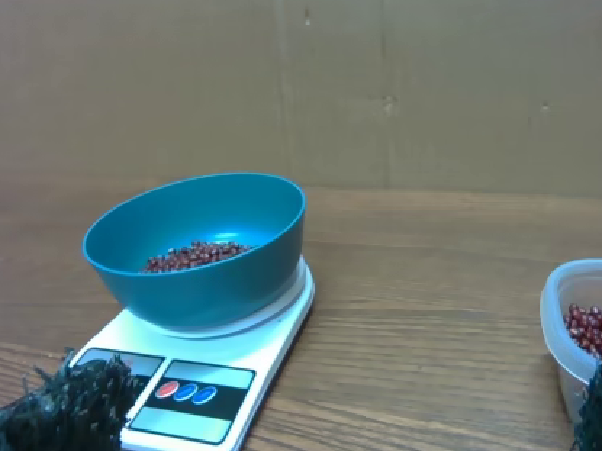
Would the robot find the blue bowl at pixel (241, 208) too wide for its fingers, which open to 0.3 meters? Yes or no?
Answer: no
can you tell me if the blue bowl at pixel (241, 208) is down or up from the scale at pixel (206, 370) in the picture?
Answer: up
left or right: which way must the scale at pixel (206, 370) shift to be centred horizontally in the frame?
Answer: right
